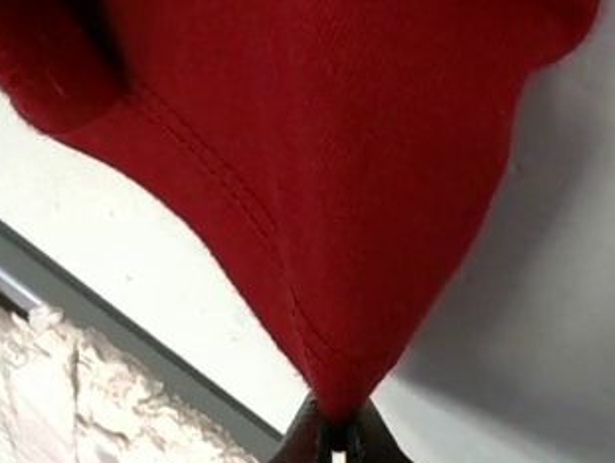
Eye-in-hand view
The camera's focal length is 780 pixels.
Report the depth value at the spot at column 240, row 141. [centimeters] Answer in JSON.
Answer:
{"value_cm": 13.3}
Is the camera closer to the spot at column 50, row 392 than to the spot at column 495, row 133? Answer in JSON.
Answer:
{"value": false}
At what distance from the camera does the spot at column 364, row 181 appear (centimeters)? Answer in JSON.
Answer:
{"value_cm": 10.8}
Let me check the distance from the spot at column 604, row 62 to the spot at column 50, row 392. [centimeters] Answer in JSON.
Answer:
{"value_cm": 19.5}
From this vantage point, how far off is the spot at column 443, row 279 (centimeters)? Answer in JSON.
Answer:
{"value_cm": 11.8}
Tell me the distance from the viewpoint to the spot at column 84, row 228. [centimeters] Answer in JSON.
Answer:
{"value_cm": 19.7}
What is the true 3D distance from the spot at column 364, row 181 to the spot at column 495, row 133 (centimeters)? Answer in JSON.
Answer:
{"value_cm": 1.9}
